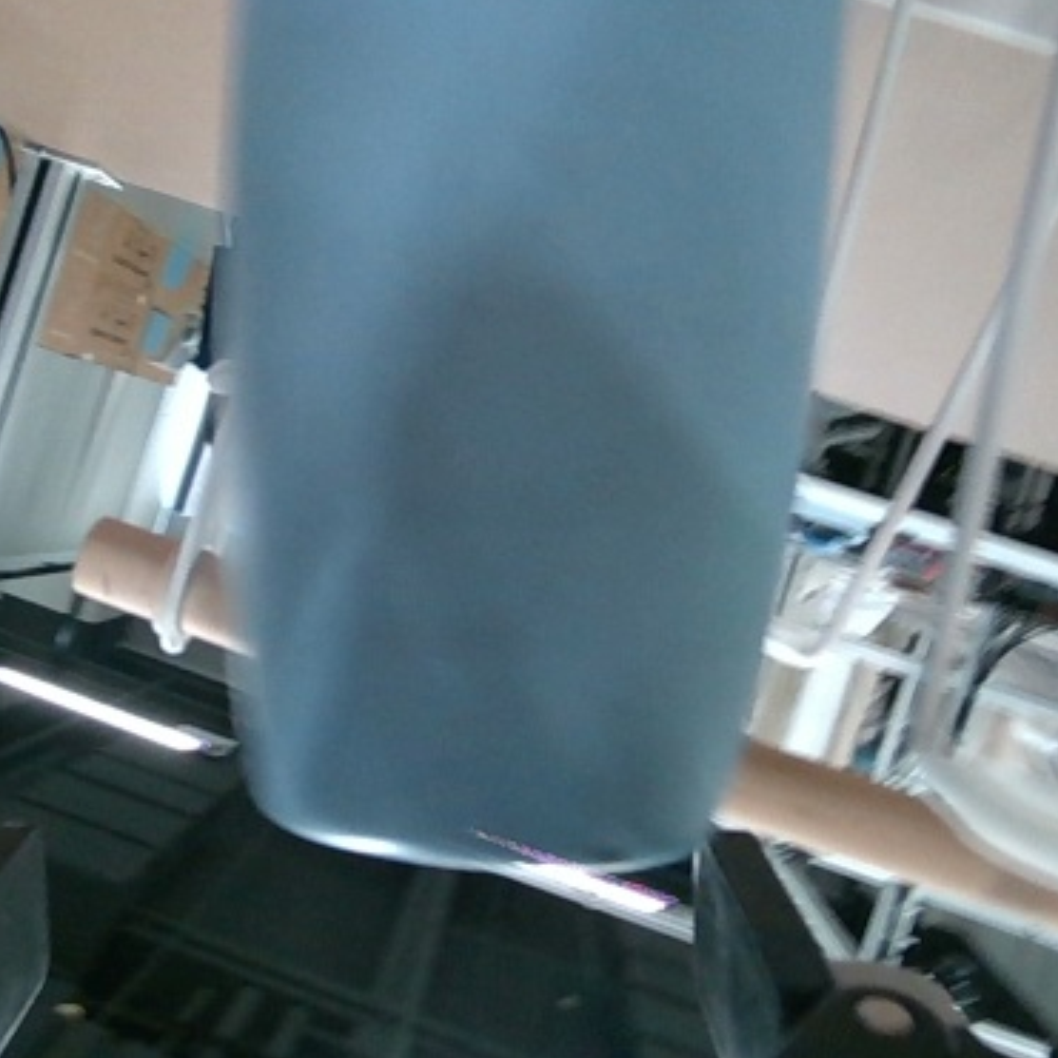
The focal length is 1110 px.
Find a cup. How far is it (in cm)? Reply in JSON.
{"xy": [529, 323], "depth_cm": 10.8}
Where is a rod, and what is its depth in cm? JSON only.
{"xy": [859, 805], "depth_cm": 16.6}
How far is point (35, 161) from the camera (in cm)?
88.0
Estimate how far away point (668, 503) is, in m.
0.112
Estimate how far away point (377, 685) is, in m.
0.119
